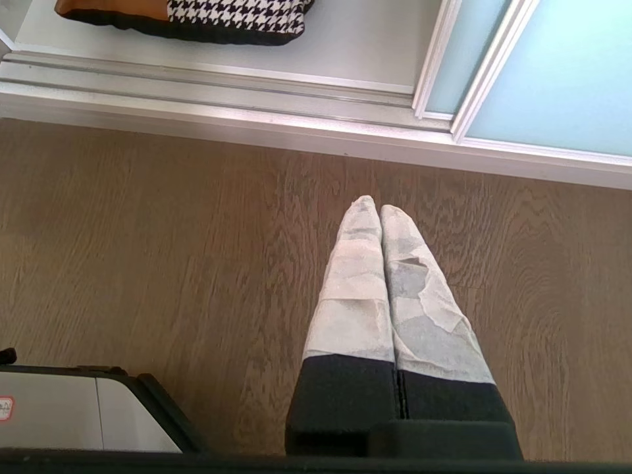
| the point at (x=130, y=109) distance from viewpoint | 31.4in |
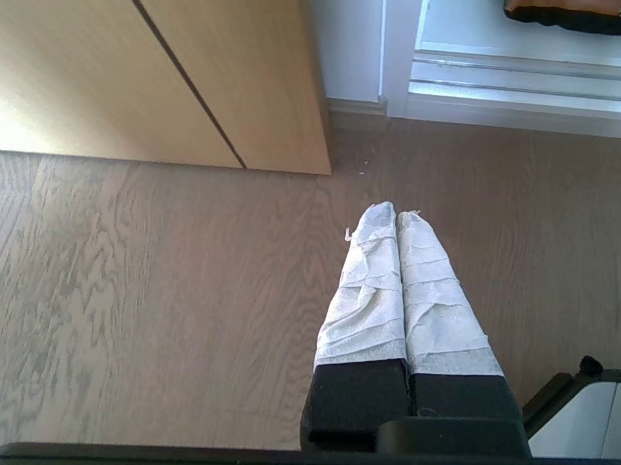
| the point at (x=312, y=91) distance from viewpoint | 21.1in |
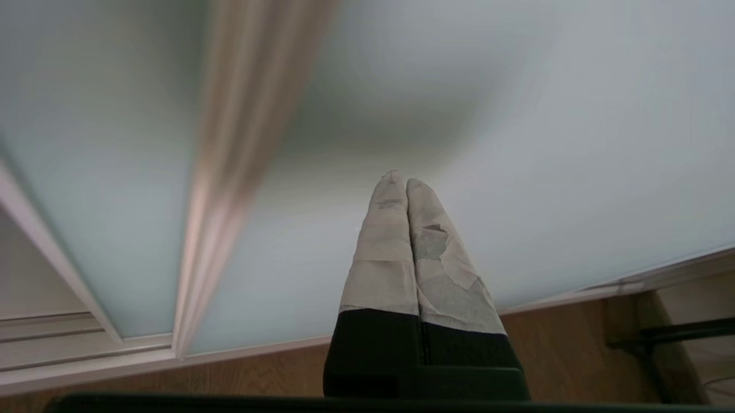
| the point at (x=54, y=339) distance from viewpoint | 23.9in |
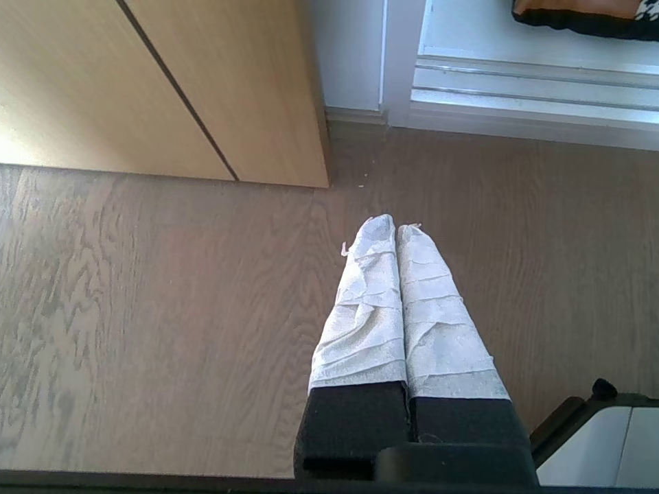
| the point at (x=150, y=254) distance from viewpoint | 31.1in |
